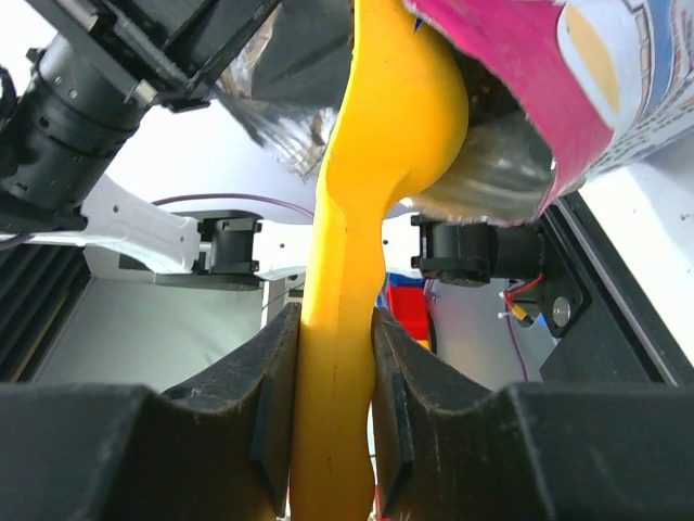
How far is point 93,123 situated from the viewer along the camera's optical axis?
24.0cm

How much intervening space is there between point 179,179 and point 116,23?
1687 mm

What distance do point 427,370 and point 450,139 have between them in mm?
85

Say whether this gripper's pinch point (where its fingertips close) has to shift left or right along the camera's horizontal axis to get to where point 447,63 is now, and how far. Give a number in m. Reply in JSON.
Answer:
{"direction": "right", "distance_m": 0.037}

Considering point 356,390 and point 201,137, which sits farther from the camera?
point 201,137

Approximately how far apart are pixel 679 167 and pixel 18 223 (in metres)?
0.471

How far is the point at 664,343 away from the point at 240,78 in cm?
35.0

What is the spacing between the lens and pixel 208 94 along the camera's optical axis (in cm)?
24.2

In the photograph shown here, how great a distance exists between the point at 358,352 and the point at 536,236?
1.390 feet

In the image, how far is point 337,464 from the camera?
0.354ft

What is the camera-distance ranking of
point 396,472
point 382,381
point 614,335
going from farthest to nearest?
point 614,335
point 382,381
point 396,472

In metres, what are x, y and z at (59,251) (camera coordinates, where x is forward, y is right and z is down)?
(2.883, -1.949, -0.053)

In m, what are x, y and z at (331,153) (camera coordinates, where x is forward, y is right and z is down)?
(0.130, -0.004, -0.032)

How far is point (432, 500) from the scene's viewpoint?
6.1 cm

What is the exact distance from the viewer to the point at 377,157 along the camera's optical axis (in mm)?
131

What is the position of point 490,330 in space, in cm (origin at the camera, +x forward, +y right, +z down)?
(62.8, 21.5, 10.5)

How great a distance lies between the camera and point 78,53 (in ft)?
0.720

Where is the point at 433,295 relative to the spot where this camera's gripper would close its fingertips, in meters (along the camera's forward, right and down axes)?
(0.778, 0.195, 0.061)

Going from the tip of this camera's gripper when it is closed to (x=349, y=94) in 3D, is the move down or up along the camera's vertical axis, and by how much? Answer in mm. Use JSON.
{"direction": "up", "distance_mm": 69}

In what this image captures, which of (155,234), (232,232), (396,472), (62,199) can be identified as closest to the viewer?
(396,472)

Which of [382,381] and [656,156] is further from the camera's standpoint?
[656,156]

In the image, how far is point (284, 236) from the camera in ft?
1.628

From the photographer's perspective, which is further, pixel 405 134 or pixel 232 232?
pixel 232 232

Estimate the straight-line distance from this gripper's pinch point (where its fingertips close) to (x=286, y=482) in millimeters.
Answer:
57

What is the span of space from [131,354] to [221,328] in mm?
564

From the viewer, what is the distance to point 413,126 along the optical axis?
0.440ft

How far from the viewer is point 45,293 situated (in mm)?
2672
